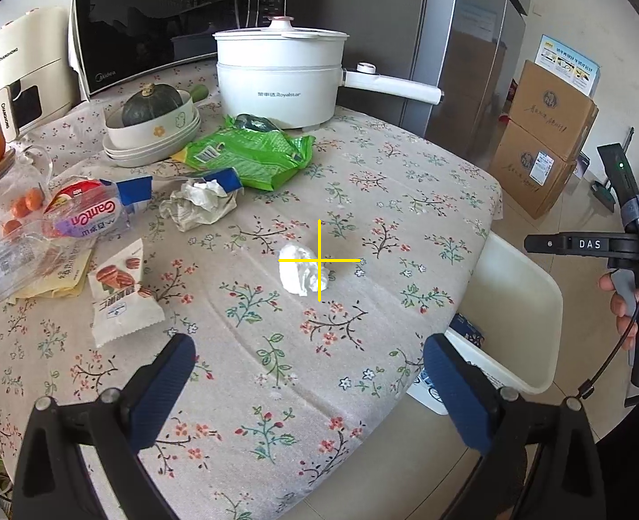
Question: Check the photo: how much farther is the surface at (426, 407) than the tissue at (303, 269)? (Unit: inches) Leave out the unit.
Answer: 9.6

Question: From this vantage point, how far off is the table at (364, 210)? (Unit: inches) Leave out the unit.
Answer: 12.3

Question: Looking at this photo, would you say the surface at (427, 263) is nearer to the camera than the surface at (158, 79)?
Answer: yep

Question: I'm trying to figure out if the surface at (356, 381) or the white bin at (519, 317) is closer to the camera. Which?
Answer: surface at (356, 381)

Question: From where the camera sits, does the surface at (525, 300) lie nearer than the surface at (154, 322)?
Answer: nope

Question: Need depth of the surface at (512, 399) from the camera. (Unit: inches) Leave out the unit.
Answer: 2.4

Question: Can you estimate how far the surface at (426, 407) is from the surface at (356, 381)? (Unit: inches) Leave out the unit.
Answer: 15.1

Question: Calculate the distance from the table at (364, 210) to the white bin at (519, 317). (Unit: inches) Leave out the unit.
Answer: 14.7

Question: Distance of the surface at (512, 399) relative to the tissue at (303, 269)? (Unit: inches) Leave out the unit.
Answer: 6.8

